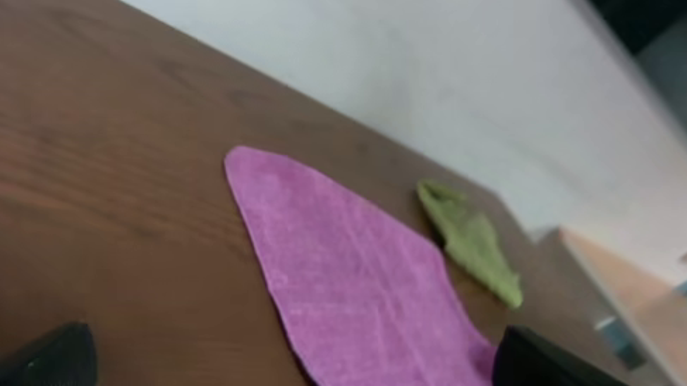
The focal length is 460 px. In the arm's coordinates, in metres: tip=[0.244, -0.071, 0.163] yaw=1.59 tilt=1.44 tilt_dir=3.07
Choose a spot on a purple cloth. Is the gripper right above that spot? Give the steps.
Purple cloth: at (392, 350)
Where the gripper would land: below the image
Error right in the image ≈ 0.241 m
Error up in the image ≈ 0.191 m
Image right, in the arm's axes = (cos(yaw), sin(yaw)) = (cos(1.59), sin(1.59)) = (-0.019, 1.000)
Image up, in the arm's axes = (-sin(yaw), cos(yaw)) = (-1.000, -0.019)
Move = error right * image right + error up * image up = 0.241 * (-0.019, 1.000) + 0.191 * (-1.000, -0.019) = (-0.196, 0.237) m
New position = tip + move = (0.244, -0.071) + (-0.196, 0.237) = (0.048, 0.166) m
Distance to move = sqrt((-0.196)^2 + 0.237^2) = 0.308 m
Lined up (within 0.02 m)? 0.308 >= 0.02, so no
